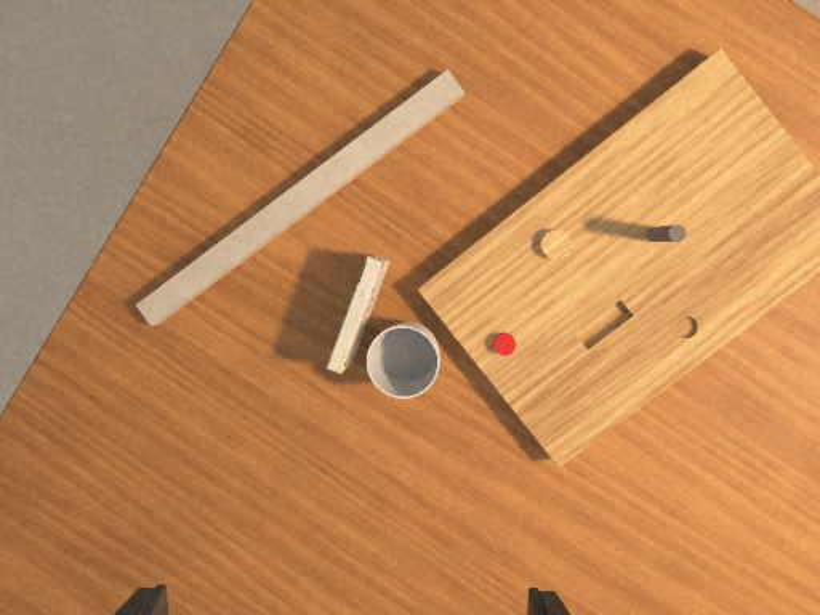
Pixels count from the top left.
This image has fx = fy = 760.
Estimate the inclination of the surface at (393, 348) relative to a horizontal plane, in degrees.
0 deg

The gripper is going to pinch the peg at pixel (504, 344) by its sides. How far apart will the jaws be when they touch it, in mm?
13 mm

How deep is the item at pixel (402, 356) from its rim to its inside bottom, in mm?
40 mm

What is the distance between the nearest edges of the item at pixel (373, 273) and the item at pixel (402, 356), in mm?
10 mm

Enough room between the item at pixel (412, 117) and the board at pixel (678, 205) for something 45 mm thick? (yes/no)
yes

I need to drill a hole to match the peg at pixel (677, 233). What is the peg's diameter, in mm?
9 mm

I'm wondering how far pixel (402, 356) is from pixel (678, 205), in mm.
179 mm

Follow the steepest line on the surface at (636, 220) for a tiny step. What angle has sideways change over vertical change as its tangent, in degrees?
90 deg

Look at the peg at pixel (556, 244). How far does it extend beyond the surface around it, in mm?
7 mm

